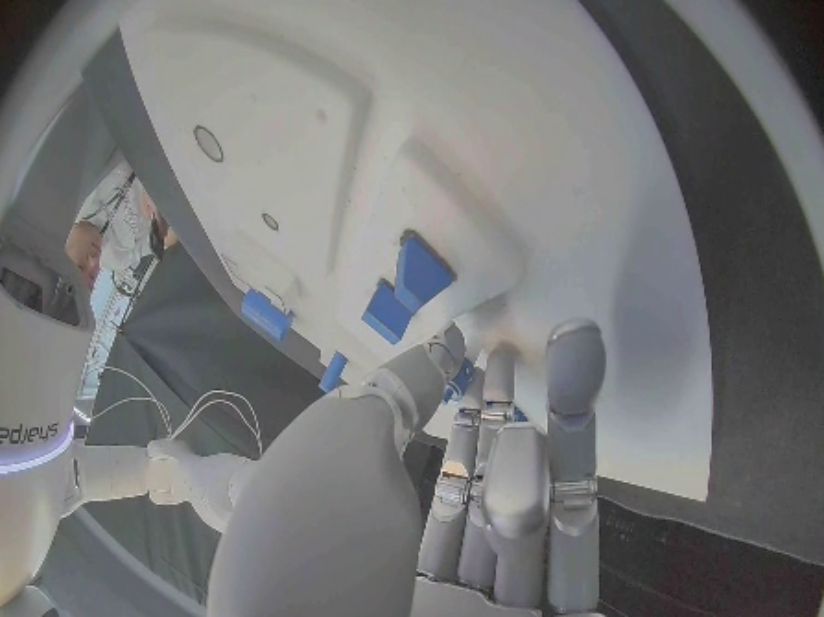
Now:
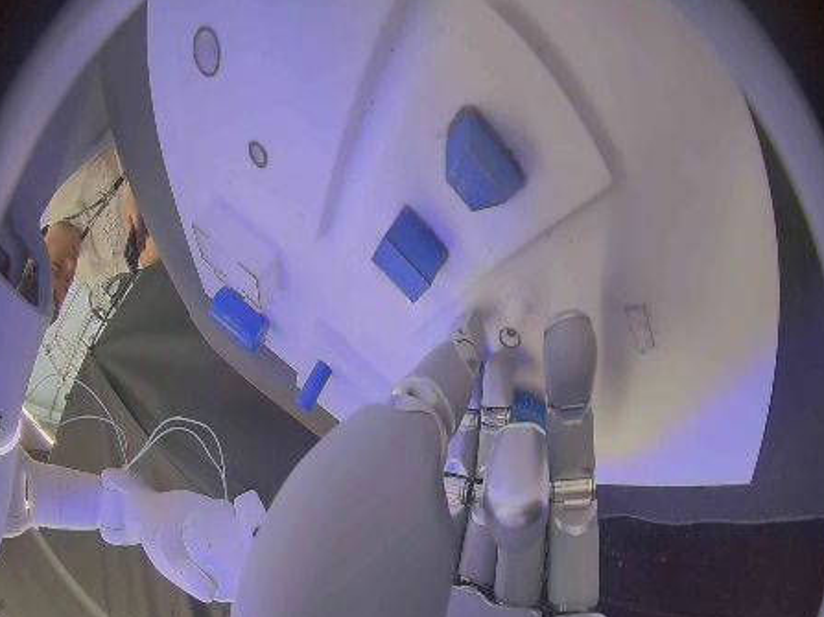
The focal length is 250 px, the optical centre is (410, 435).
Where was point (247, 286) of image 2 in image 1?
[273, 296]
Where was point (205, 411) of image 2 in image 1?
[236, 374]
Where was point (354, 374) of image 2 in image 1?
[365, 363]
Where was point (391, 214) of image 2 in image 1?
[374, 280]
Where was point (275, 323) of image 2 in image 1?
[300, 316]
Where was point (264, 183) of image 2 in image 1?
[278, 238]
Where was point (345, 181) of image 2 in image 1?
[339, 246]
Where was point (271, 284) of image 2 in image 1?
[294, 294]
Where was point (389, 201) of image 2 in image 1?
[372, 271]
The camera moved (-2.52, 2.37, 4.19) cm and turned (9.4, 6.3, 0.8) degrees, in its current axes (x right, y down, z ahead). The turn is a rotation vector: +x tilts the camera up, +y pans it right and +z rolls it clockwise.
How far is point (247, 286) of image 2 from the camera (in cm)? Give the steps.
Match in image 1: (273, 296)
Lens distortion: too large to triangulate
Depth by eye ≈ 15.0 cm
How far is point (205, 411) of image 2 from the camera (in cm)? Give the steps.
Match in image 1: (236, 374)
Lens distortion: too large to triangulate
Depth by eye ≈ 82.2 cm
